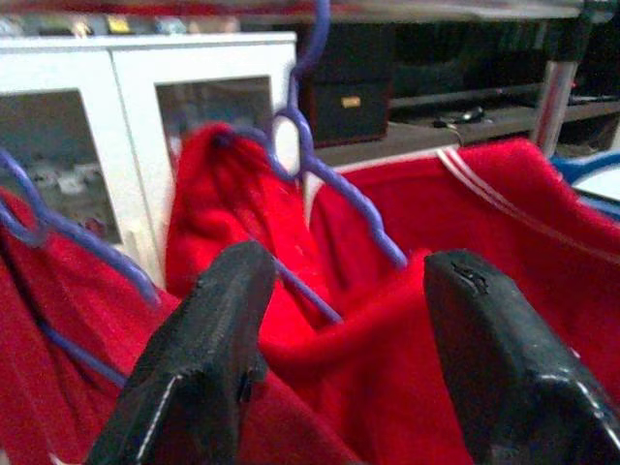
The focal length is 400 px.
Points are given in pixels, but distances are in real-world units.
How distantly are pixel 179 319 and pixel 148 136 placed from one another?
0.791m

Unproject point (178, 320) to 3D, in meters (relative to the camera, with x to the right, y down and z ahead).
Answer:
(-0.023, 0.015, 0.068)

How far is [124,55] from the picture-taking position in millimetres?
690

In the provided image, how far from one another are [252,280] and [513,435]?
0.171ft

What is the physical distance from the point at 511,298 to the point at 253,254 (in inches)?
2.09

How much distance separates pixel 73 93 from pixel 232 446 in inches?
30.87

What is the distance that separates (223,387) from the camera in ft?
0.206

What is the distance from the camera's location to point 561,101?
0.357 metres

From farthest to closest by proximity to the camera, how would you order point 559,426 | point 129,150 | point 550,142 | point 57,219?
point 129,150 → point 550,142 → point 57,219 → point 559,426

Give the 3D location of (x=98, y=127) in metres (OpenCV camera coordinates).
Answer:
(-0.396, -0.192, 0.724)

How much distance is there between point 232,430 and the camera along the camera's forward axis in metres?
0.070

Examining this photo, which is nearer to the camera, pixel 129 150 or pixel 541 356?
pixel 541 356

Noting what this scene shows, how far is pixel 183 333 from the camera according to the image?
65 mm

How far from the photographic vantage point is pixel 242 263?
85 mm

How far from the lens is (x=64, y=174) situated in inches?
29.32

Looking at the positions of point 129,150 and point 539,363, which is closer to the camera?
point 539,363

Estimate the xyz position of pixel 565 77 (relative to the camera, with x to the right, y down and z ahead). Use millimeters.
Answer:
(224, -136, 348)

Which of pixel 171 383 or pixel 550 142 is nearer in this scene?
pixel 171 383

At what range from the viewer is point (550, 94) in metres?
0.359

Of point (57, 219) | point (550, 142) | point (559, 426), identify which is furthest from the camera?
point (550, 142)

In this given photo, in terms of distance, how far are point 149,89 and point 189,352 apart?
78.7cm

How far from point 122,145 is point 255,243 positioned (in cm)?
76.6

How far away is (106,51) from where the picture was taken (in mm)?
673
